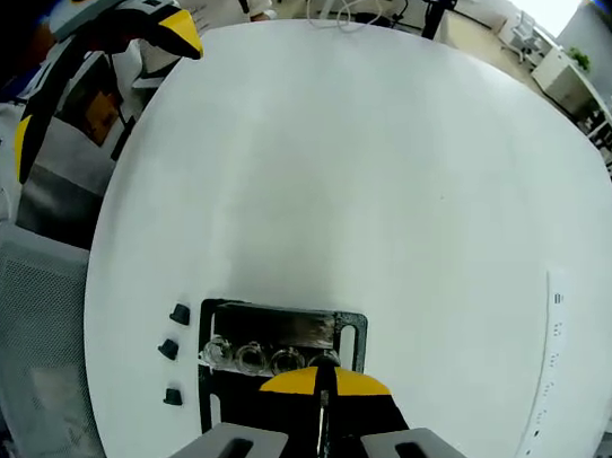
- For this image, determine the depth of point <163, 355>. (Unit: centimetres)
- 17.3 centimetres
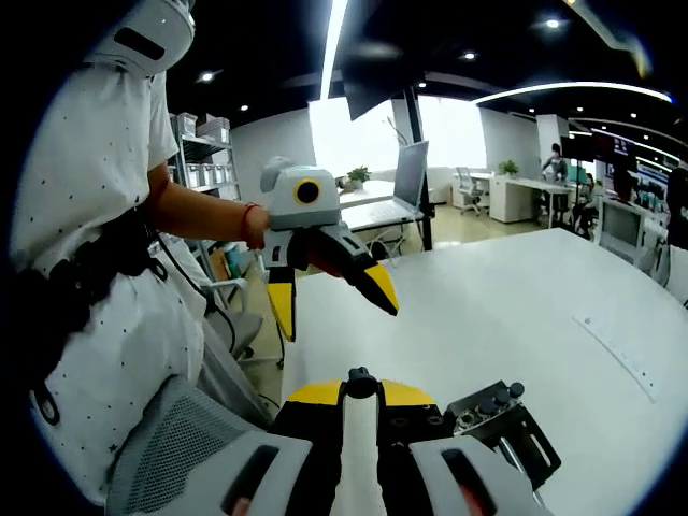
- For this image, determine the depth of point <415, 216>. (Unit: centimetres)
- 69.3 centimetres
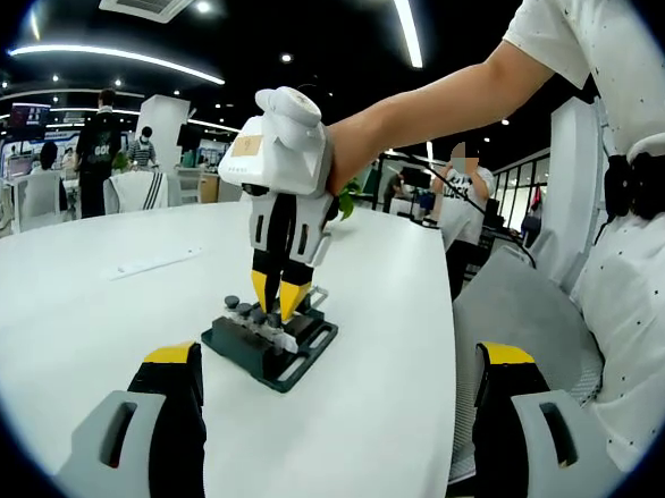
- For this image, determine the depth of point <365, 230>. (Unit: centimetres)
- 115.7 centimetres
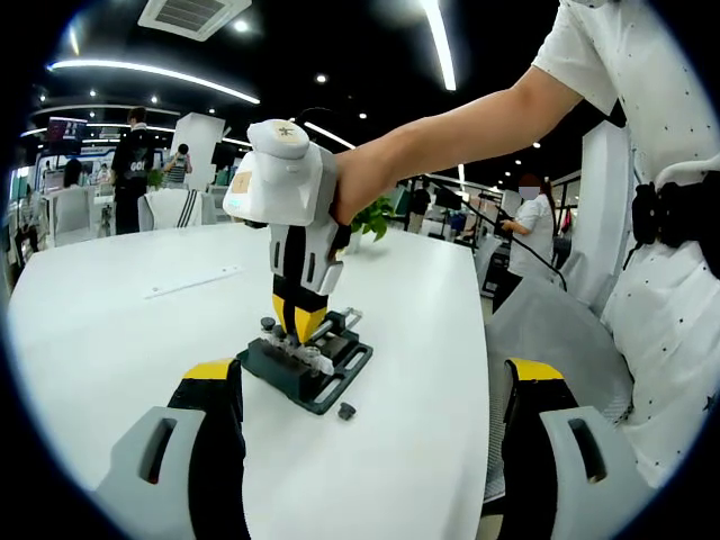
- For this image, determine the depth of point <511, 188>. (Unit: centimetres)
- 494.3 centimetres
